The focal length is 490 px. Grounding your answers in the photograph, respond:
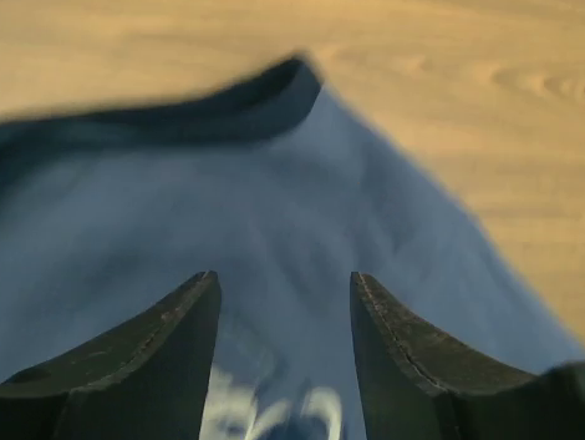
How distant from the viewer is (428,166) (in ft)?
0.824

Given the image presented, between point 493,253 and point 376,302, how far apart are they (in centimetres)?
17.4

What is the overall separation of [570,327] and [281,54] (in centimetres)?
22.1

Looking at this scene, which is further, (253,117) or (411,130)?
(411,130)

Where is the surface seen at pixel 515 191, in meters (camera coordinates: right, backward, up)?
(0.124, -0.266, 0.016)

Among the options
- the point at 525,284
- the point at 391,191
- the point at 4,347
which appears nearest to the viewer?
the point at 4,347

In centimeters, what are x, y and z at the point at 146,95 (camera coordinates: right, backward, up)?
(-6.4, -21.4, 5.4)

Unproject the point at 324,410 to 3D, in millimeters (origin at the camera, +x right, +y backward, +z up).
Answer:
(15, -234, -92)

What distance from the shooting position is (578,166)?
0.278 m

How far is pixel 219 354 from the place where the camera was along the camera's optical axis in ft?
0.724

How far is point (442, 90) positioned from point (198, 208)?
0.140 metres

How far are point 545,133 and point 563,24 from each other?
65 millimetres

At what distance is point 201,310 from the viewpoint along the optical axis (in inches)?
4.83

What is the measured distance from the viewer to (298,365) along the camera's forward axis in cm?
23.1

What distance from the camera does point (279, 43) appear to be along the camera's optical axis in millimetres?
230

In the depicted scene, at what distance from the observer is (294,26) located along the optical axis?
0.763ft

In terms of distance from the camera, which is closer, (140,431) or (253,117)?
(140,431)

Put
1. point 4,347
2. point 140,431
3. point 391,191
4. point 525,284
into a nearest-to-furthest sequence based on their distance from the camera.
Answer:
point 140,431, point 4,347, point 391,191, point 525,284

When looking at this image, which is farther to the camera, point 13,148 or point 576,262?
point 576,262

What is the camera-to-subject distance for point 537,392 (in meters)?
0.039

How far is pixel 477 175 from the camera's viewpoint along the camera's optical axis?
0.259 m

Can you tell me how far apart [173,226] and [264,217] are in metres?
0.041

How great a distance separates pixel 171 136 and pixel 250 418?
0.133m
